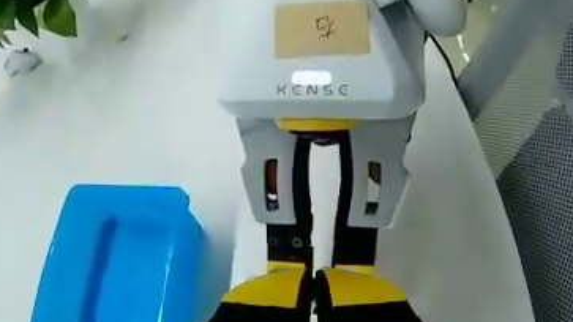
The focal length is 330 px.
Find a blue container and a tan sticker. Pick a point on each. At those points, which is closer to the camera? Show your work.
Blue container: pixel (117, 289), depth ≈ 21.6 cm
Tan sticker: pixel (321, 29), depth ≈ 8.4 cm
Compare the depths: 8.4 < 21.6
Closer: tan sticker
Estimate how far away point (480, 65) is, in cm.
31.8
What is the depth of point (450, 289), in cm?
20.2
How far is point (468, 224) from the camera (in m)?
0.235
